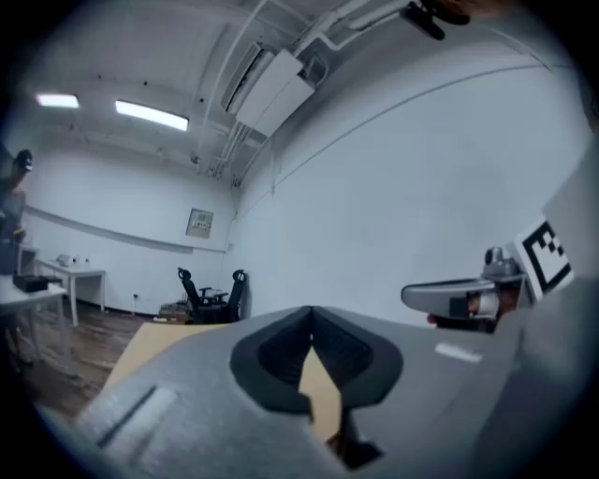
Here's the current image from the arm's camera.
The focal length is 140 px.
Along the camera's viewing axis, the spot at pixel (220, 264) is 97.6 in out.
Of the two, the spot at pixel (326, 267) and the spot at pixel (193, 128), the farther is the spot at pixel (193, 128).
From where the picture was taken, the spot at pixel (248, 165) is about 87.2 in away.
